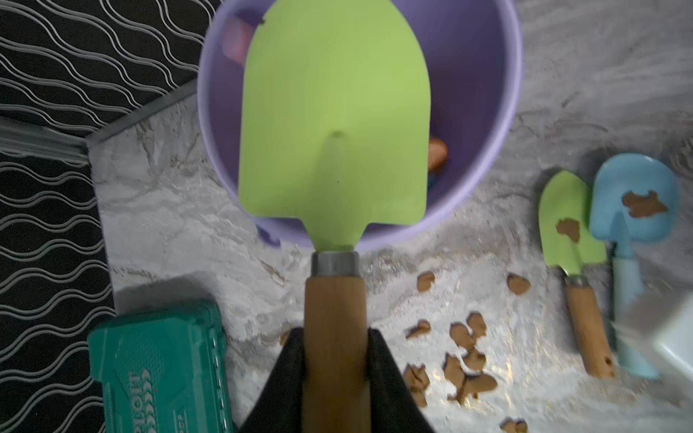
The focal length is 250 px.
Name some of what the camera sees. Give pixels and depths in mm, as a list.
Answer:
- hand trowel (332,122): 93 mm

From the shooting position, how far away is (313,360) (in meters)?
0.08

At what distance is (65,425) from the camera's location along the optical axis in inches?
14.29

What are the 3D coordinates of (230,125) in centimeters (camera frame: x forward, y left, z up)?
(18.4, 8.9, 6.5)

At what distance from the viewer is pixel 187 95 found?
0.39 meters

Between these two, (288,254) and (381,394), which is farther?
(288,254)

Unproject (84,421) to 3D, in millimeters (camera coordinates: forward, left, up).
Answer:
(381, 403, -294)

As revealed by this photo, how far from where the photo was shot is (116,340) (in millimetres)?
333

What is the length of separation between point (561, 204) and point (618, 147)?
0.09 metres

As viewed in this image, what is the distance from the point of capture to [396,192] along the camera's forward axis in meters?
0.10

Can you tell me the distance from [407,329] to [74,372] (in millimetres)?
515

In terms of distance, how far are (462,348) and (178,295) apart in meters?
0.41

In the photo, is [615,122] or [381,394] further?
[615,122]

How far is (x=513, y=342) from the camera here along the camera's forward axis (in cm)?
29.3

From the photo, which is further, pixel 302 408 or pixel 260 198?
pixel 260 198

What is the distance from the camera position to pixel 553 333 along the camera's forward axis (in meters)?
0.29

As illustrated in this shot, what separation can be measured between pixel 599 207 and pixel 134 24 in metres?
0.59

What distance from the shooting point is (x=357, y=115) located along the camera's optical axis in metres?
0.09
